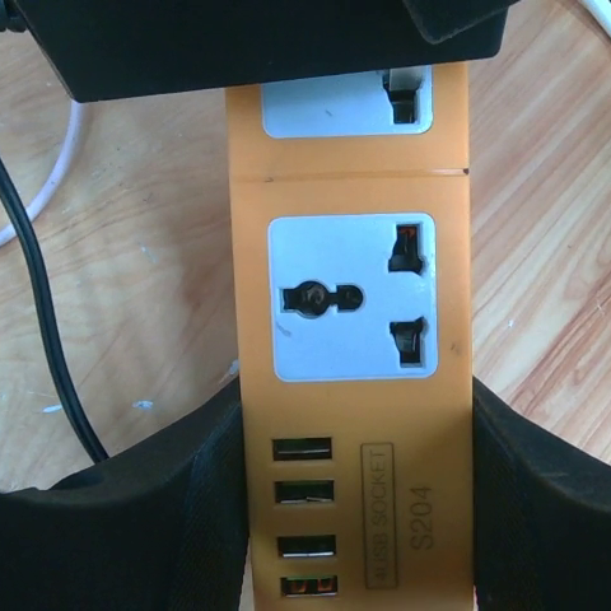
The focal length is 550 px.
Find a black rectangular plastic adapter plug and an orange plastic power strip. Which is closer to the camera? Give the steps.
Black rectangular plastic adapter plug: pixel (261, 45), depth ~ 8.3 cm
Orange plastic power strip: pixel (246, 318), depth ~ 11.2 cm
Depths: 8.3 < 11.2
Answer: black rectangular plastic adapter plug
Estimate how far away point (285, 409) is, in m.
0.113
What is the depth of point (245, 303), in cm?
11.1
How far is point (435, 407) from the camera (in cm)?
11.5
